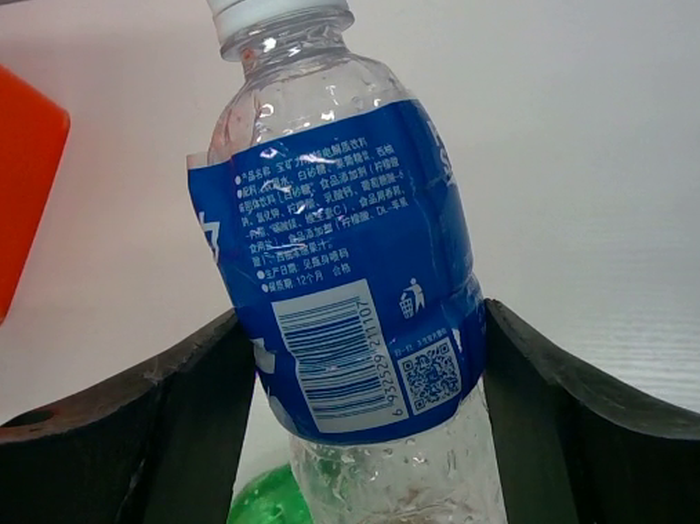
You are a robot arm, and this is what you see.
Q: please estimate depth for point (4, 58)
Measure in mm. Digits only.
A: 596
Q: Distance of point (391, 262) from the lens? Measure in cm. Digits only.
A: 10.8
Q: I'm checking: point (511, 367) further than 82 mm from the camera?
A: yes
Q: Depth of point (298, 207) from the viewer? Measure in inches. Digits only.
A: 4.2
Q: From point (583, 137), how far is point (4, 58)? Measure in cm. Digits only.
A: 59.2
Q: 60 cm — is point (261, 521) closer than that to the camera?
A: yes
